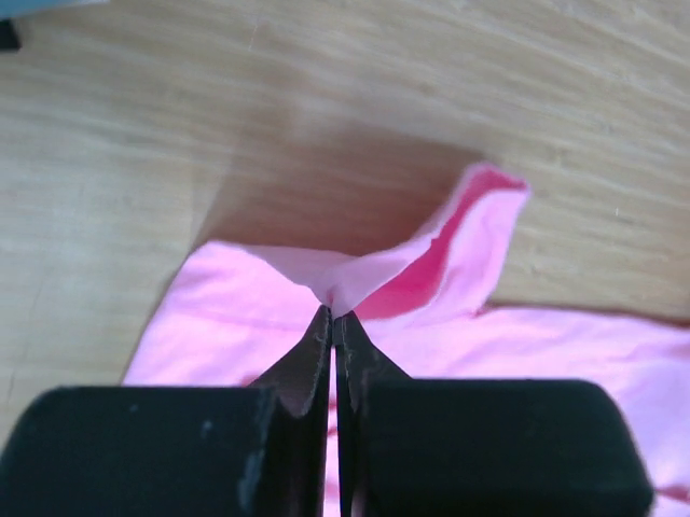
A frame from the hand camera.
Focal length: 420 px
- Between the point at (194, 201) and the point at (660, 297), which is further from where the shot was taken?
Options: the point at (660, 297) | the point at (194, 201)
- the point at (660, 297)
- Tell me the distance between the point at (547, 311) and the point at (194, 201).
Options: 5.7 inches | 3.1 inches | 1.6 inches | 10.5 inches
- 10.5 inches
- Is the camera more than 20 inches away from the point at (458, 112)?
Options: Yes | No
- No
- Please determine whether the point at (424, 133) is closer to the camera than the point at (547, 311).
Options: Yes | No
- Yes
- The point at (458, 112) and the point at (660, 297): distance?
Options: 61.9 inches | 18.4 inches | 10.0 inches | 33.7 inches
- 10.0 inches
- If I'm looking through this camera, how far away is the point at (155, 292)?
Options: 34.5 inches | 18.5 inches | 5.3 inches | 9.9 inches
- 9.9 inches
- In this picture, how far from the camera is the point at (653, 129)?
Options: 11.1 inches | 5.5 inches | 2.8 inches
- 11.1 inches
